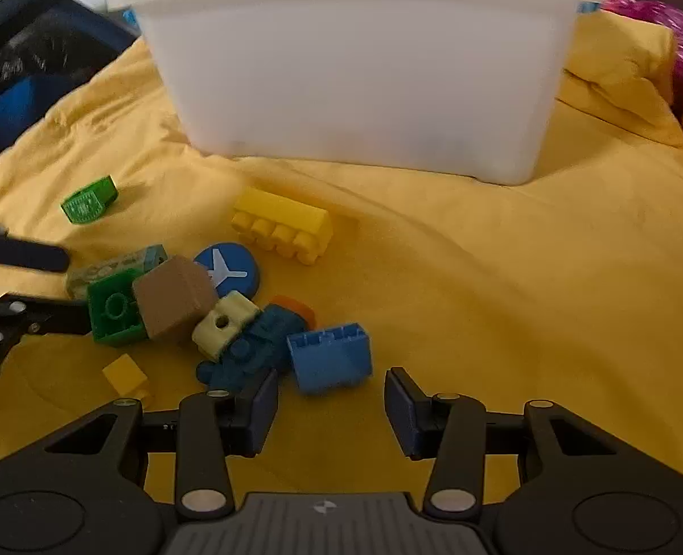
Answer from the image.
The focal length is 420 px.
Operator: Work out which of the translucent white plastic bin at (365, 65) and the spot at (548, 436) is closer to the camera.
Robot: spot at (548, 436)
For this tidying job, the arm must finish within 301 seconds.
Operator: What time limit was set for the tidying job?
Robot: The time limit is 301 seconds.
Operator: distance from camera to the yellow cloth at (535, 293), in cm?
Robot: 19.4
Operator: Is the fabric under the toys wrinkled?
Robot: Yes, the fabric has visible wrinkles and folds.
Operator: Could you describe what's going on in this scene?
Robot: A dark two-fingered gripper reaches over a wrinkled yellow cloth, with a blue toy brick between its fingertips. More toy bricks in green, yellow, brown and blue lie nearby, along with a round blue piece with a white mark. A white plastic bin stands behind them.
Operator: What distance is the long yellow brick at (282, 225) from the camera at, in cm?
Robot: 21.2
